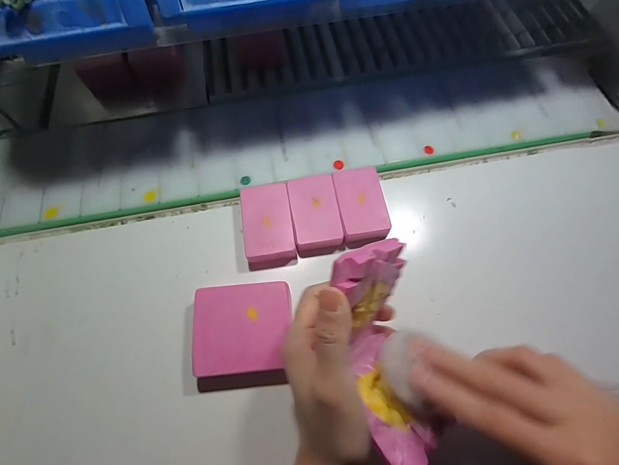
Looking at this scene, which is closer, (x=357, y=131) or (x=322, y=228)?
(x=322, y=228)

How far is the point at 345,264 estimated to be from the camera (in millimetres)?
173

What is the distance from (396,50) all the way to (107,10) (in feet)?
1.04

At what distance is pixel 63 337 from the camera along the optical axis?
27.1cm

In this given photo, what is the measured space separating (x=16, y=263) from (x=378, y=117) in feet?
1.26

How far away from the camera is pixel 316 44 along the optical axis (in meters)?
0.41

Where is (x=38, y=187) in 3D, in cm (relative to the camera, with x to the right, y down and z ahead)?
(-26.9, -4.5, 32.0)

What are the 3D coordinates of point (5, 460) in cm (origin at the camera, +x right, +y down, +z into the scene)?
(-22.8, 17.1, 24.1)

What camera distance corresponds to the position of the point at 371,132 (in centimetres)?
34.3

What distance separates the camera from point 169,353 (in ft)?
0.88

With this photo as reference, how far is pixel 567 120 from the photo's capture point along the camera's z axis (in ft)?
1.13

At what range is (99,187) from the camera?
0.32 metres

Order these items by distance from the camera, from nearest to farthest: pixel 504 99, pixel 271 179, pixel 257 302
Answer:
pixel 257 302
pixel 271 179
pixel 504 99

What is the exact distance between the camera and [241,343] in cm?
24.9

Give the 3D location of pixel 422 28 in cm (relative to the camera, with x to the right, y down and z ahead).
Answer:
(14.7, -26.5, 41.8)

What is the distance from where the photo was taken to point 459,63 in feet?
1.27

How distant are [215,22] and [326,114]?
0.14m

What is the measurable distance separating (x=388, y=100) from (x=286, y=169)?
14.5 centimetres

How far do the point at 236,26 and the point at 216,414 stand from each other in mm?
310

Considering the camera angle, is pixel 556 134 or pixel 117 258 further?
pixel 556 134

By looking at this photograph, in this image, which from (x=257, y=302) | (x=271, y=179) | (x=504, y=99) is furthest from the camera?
(x=504, y=99)

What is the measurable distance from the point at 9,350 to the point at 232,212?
0.21m
